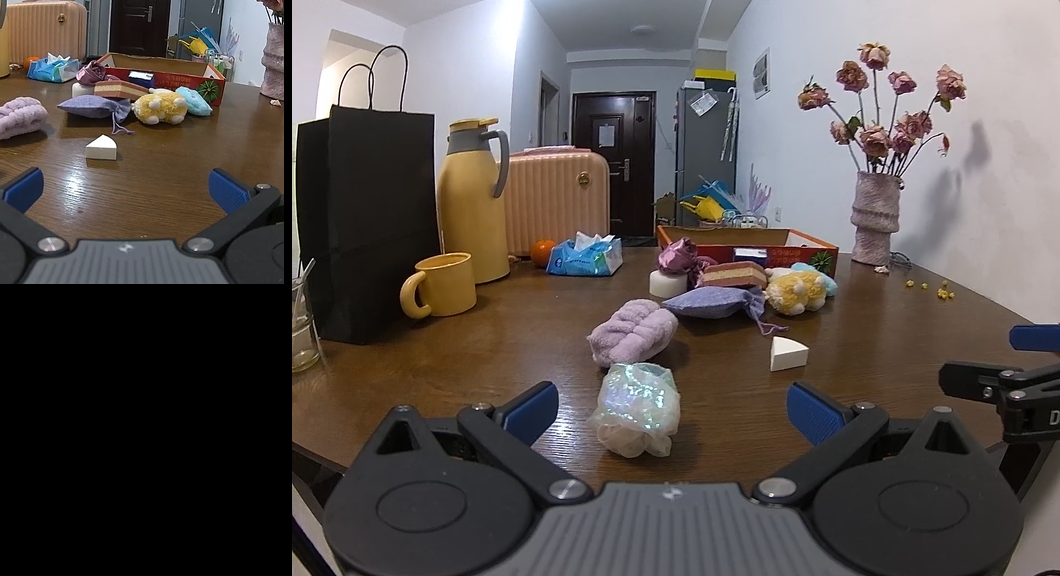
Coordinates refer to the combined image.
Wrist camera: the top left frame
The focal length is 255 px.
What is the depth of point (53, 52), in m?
0.837
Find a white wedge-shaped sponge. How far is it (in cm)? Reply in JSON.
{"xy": [102, 148], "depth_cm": 35.9}
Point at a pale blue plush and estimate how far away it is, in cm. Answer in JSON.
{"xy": [192, 100], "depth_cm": 53.2}
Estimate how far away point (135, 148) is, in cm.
40.0
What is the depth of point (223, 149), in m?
0.414
